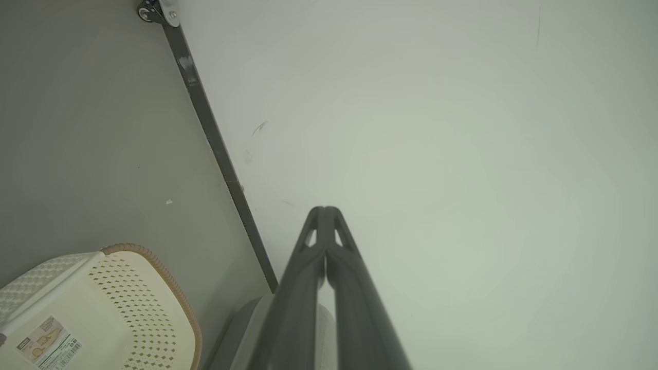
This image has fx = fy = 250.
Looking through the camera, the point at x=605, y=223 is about 0.586 m away.
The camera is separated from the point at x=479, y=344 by 0.921 m.
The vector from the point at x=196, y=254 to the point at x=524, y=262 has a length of 0.929 m.
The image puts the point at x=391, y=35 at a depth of 0.514 m.
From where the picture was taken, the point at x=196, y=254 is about 0.687 m away.
